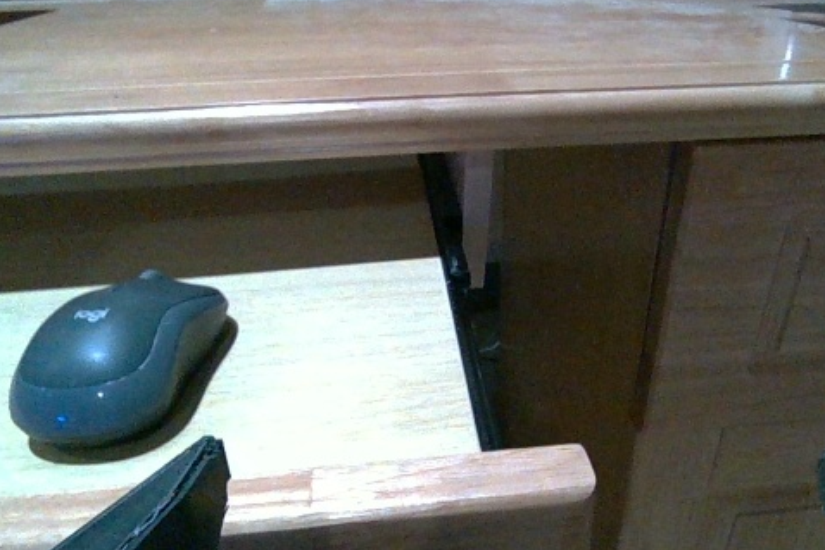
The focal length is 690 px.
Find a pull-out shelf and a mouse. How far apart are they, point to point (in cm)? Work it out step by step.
Pull-out shelf: pixel (377, 375), depth ≈ 25.5 cm
Mouse: pixel (121, 361), depth ≈ 22.1 cm
Difference in the image plane ≈ 7.9 cm
Depth difference = 25.5 − 22.1 = 3.4 cm
Total distance = √(difference in the image plane² + depth difference²) = √(7.9² + 3.4²) = 8.6 cm
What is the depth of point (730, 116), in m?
0.33
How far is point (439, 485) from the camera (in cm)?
18.5
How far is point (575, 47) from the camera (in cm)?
41.2
